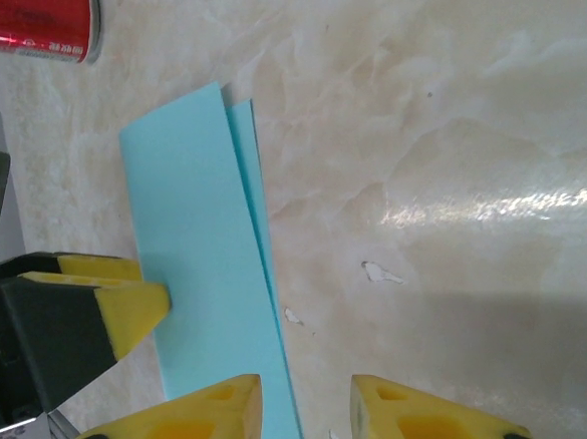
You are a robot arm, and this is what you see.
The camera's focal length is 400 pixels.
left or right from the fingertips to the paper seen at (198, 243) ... left
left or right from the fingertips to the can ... left
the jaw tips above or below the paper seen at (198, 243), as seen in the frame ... below
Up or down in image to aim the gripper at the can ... up
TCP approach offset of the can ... 224 mm
